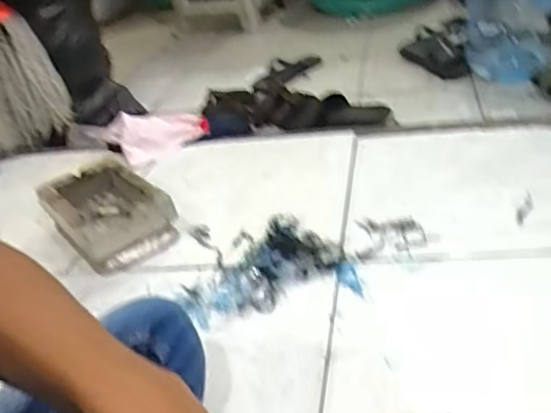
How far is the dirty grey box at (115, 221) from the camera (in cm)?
83.1
